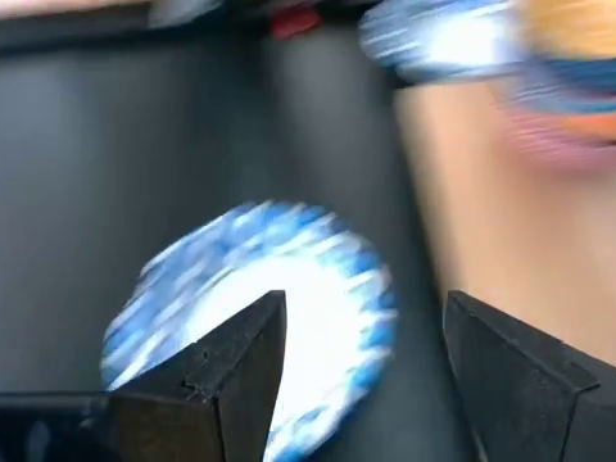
Q: Estimate, in the real 3D scene, the distance from the spot at (389, 136) to the spot at (96, 286). A rough figure will do.
A: Approximately 0.31 metres
Q: How far is it from the spot at (31, 78) over to the spot at (53, 78)? A rough figure will do.
A: Approximately 0.03 metres
Q: Checking: how far is the spot at (96, 286) from my camera right now? A rough figure will do.
A: Approximately 0.36 metres
Q: I'd like to know which is nearer the camera: the spot at (385, 438) or the spot at (573, 439).
A: The spot at (573, 439)
Q: How long would a straight line from the spot at (385, 438) to the spot at (227, 271) be? A rough figure will do.
A: Approximately 0.17 metres
Q: Please identify which of the spot at (389, 136) and the spot at (31, 78) is nearest the camera.
A: The spot at (389, 136)
Q: Quick one: the spot at (227, 271) nearer the lens than the spot at (53, 78)? (Y/N)
A: Y
